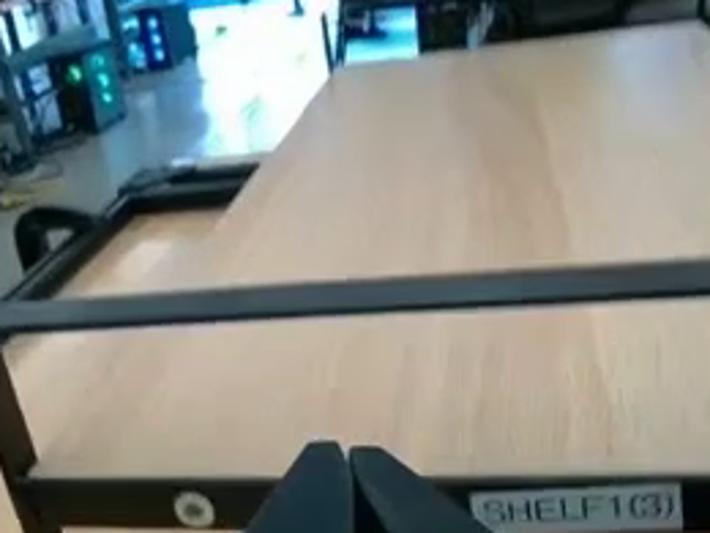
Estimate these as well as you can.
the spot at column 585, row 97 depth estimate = 37.8 centimeters
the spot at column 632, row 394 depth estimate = 17.3 centimeters
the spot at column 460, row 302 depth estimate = 13.6 centimeters
